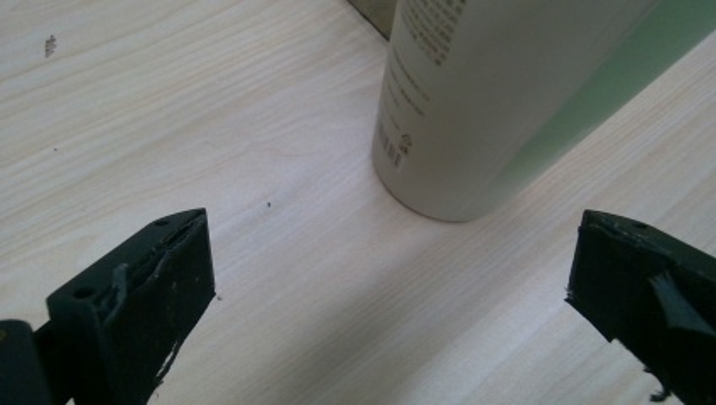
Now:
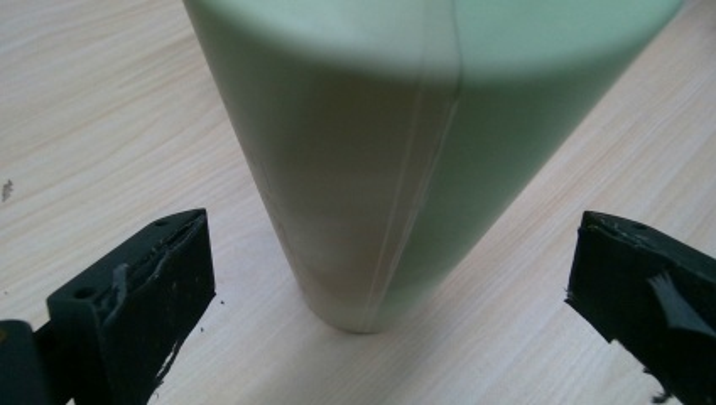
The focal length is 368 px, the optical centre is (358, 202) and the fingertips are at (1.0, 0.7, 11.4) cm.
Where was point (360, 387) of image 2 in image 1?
[443, 275]
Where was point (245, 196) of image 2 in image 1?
[315, 74]
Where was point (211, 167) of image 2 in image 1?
[276, 41]
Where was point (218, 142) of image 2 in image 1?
[283, 15]
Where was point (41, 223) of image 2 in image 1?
[89, 83]
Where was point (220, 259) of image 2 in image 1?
[286, 135]
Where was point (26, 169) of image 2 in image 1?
[69, 26]
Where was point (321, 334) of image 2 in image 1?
[400, 220]
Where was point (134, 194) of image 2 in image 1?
[190, 62]
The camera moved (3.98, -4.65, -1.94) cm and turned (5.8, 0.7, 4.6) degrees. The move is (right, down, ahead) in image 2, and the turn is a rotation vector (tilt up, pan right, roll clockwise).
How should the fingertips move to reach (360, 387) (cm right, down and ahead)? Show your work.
Same point in image 1: (443, 275)
Lens distortion: small
Corrected for the turn = (443, 275) rotated by (-5.8, -0.7, -4.6) degrees = (448, 307)
Shift in x = 448 - 360 = 88 px
Pixels from centre = 448 - 358 = 90 px
Depth = (focal length * move right - pixels from centre * move ahead) / shift = (368 * 3.98 - 90 * (-1.94)) / 88 = (1464.64 - (-174.6)) / 88 = 1639.24 / 88 = 18.6 cm
Right of the camera = (x - centre x) * depth / focal length = (360 - 358) * 18.6 / 368 = 0.1 cm
Down from the camera = (y - centre y) * depth / focal length = (387 - 202) * 18.6 / 368 = 9.4 cm
Offset = (right, down, depth) - fingertips = (0.1, 9.4, 18.6) - (1.0, 0.7, 11.4) = (-0.9, 8.7, 7.2) cm
If I closed now, would that point be between the fingertips? no
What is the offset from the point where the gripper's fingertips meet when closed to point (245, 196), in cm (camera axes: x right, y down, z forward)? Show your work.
Same point in image 1: (315, 74)
Lens distortion: small
Corrected for the turn = (315, 74) rotated by (-5.8, -0.7, -4.6) degrees = (303, 118)
Shift in y = 118 - 196 = -78 px
Pixels from centre = 118 - 202 = -84 px
Depth = (focal length * move down - pixels from centre * move ahead) / shift = (368 * (-4.65) - (-84) * (-1.94)) / (-78) = (-1711.2 - 162.96) / (-78) = -1874.16 / (-78) = 24.0 cm
Right of the camera = (x - centre x) * depth / focal length = (245 - 358) * 24.0 / 368 = -7.4 cm
Down from the camera = (y - centre y) * depth / focal length = (196 - 202) * 24.0 / 368 = -0.4 cm
Offset = (right, down, depth) - fingertips = (-7.4, -0.4, 24.0) - (1.0, 0.7, 11.4) = (-8.4, -1.1, 12.6) cm
If I closed now, would that point be between the fingertips? no
